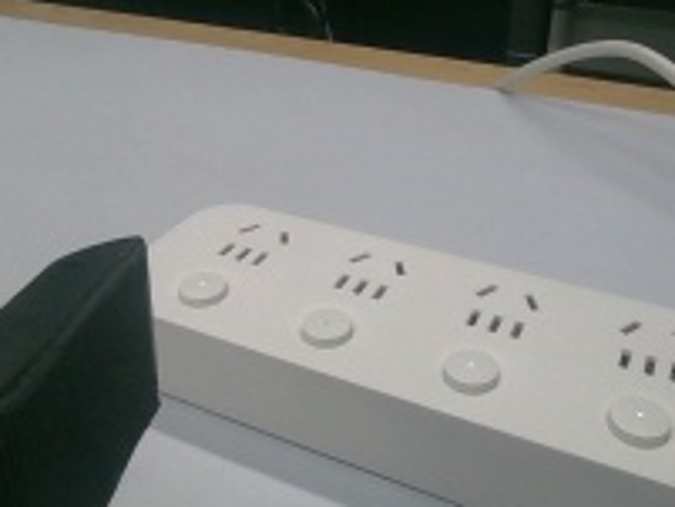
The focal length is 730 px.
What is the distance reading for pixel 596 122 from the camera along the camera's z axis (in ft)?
1.322

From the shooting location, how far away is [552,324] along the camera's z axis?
207mm

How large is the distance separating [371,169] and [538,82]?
0.547 ft

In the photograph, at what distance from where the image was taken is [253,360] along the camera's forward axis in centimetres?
20.1

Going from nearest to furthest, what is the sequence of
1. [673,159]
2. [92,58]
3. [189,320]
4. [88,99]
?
[189,320] < [673,159] < [88,99] < [92,58]

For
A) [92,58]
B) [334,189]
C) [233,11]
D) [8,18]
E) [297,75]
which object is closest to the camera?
[334,189]

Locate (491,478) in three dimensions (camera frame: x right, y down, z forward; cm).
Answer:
(3.9, 5.6, 18.4)

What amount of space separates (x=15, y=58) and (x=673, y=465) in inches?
19.13

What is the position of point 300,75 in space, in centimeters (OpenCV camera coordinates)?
(-2.4, -11.5, 46.9)

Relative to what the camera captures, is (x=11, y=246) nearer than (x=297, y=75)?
Yes

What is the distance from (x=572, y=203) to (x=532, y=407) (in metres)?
0.169

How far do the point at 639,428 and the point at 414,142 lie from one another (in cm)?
23.6

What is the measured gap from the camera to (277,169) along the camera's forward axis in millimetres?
359

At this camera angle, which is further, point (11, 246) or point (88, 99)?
point (88, 99)

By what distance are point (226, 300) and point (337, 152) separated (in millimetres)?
172

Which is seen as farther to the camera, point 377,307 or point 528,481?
point 377,307

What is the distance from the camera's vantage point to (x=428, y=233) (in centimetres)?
30.9

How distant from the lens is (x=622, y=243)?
0.988 ft

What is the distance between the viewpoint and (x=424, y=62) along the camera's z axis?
1.734ft

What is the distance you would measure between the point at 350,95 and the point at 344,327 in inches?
10.27

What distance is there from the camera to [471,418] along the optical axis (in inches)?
7.03

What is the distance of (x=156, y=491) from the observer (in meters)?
0.199

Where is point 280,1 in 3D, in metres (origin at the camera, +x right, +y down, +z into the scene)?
(-0.139, -0.619, 1.775)
